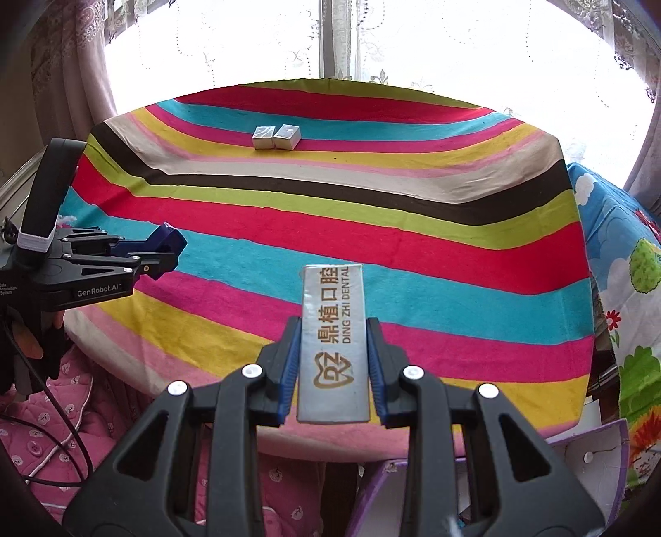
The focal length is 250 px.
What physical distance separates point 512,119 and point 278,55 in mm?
549

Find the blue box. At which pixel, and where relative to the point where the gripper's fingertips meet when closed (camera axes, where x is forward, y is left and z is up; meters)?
(170, 238), offset (0.064, 0.147, 0.053)

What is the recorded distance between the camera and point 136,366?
0.16 m

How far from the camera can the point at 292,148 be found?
0.48 meters

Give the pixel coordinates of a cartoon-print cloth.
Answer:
(620, 256)

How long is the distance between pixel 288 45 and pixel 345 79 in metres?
0.18

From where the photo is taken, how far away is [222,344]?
0.620ft

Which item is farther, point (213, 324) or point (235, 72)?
point (235, 72)

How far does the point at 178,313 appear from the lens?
0.680ft

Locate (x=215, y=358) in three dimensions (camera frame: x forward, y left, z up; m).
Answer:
(0.180, 0.097, -0.083)

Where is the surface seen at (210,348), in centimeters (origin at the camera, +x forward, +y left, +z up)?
(18.6, 10.4, -7.6)

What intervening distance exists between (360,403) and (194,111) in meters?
0.71

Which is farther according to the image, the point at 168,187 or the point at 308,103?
the point at 308,103

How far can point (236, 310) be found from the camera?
8.41 inches

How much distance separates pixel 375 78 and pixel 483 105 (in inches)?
10.12

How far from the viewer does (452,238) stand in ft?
0.95

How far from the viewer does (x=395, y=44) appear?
41.5 cm

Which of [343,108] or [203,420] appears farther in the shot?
[343,108]

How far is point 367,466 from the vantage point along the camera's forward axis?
139 millimetres
